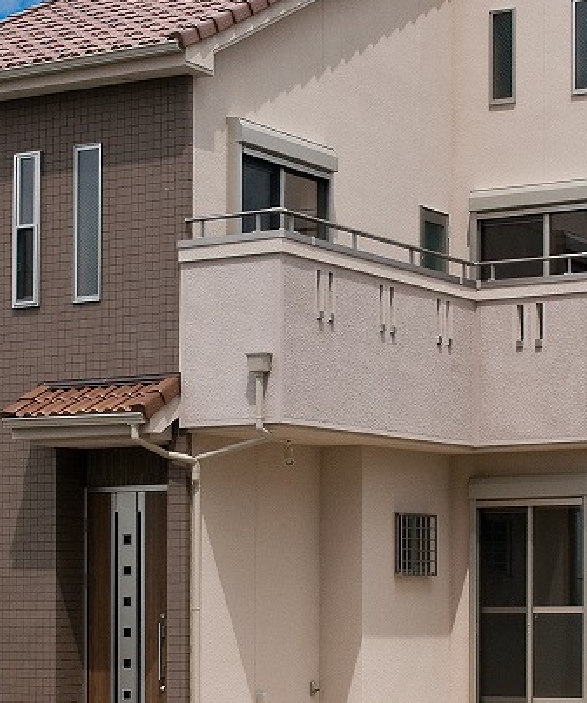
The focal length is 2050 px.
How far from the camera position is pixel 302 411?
58.1 feet

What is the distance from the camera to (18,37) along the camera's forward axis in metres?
20.3

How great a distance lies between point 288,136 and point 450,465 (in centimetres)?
433

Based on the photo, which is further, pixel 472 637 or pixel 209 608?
pixel 472 637

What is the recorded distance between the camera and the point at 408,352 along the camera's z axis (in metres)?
19.5

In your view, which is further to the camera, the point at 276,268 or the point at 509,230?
the point at 509,230

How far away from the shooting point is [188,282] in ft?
59.0

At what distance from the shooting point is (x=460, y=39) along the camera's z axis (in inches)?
899

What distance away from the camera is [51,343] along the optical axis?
19.0m

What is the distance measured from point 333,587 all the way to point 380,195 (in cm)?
417

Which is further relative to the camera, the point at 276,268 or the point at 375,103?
the point at 375,103

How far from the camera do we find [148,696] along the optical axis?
18.4 meters

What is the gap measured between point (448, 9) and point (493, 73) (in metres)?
0.91

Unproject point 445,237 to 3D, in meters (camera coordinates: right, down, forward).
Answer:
(1.67, -1.26, 22.56)

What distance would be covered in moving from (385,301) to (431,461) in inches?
114

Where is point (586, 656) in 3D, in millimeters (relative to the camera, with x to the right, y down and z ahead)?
(2965, 3093, 20867)

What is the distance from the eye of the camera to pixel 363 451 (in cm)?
1998

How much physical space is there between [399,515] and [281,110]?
14.1 feet

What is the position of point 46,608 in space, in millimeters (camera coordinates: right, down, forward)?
(-2235, 2319, 18635)

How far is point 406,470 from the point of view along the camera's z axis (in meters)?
20.8

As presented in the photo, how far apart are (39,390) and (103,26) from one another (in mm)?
3603
